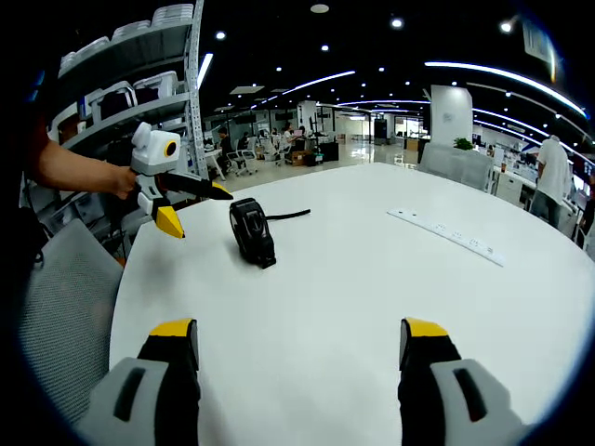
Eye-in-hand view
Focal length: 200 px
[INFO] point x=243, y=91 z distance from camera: 451 cm
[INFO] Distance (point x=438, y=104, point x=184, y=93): 556 cm
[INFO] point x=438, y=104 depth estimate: 337 cm
